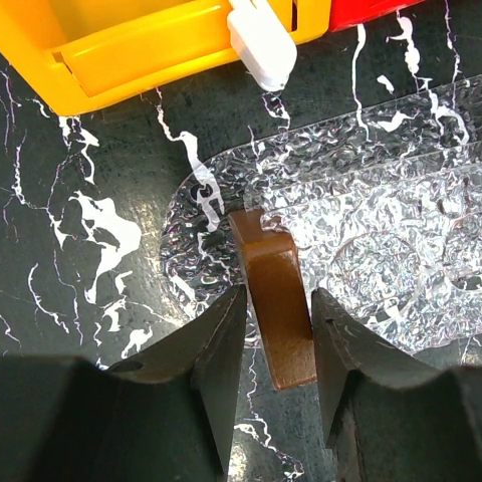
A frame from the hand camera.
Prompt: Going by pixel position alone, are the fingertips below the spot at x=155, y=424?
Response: no

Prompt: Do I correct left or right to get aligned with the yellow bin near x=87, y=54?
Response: left

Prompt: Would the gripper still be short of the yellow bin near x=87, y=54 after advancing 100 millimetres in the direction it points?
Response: no

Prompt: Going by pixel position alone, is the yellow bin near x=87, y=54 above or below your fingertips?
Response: above

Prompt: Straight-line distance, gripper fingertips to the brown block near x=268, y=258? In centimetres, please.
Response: 2.0 centimetres

